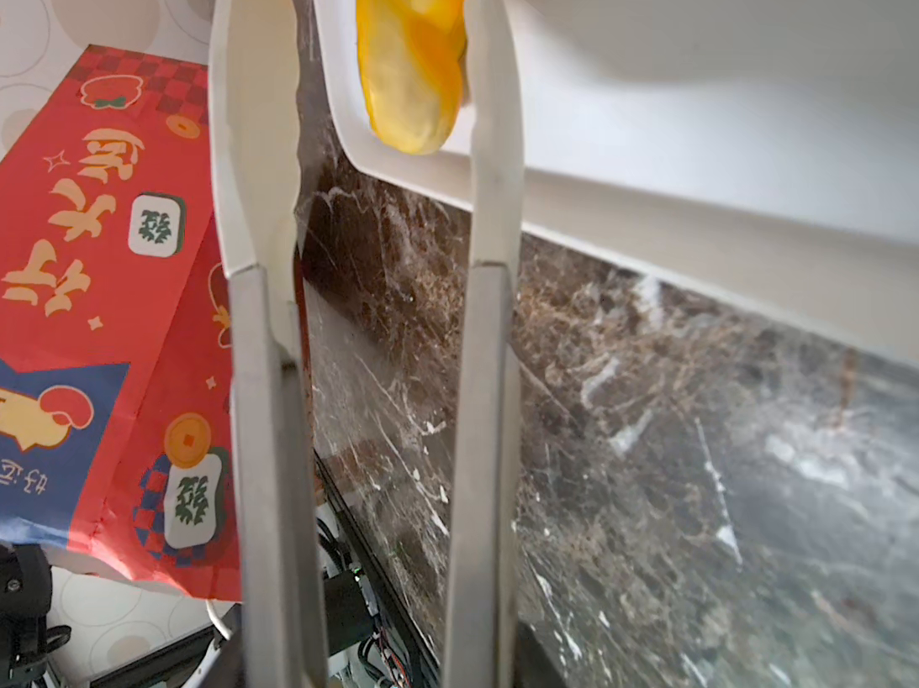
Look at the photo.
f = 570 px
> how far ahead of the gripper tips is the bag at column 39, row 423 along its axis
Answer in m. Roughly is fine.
roughly 0.16 m
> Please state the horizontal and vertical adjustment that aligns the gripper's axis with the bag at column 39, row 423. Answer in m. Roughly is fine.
left: 0.16 m / down: 0.07 m
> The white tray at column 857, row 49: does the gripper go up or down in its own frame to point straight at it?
up
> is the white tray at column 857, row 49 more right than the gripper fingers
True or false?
true
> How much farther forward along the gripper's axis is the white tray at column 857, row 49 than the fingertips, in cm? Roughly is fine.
roughly 3 cm
